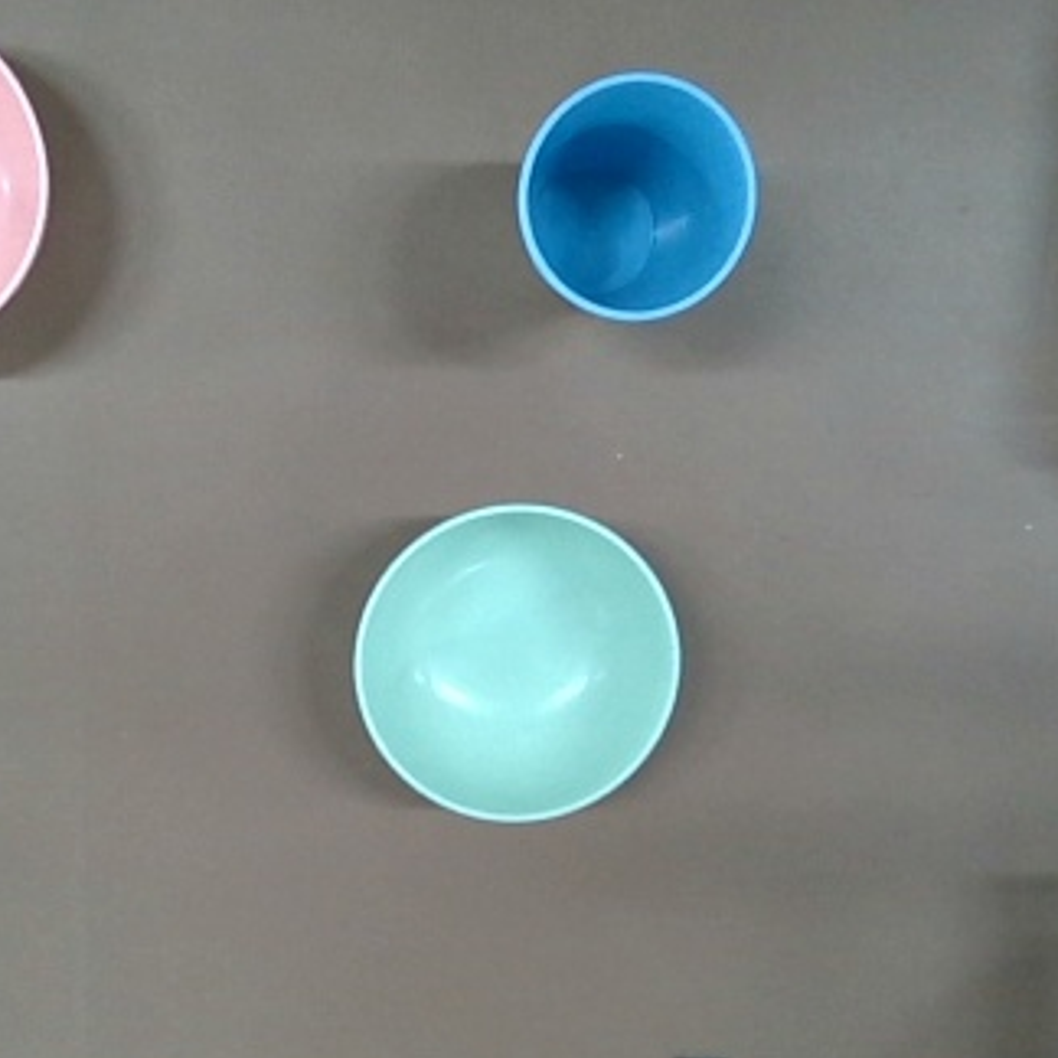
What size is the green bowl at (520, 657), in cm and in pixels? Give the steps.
True size ≈ 13.9 cm
Edges: (354, 662), (680, 662)
Apparent size = 680 − 354 = 326 px
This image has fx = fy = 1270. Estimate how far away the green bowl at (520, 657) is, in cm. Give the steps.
Distance = focal length × true size / apparent size = 1270 × 13.9 / 326 = 54.2 cm
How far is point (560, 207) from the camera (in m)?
0.534
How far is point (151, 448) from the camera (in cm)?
56.0
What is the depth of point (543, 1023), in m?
0.615
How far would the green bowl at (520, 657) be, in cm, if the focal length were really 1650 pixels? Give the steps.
Distance = focal length × true size / apparent size = 1650 × 13.9 / 326 = 70.4 cm
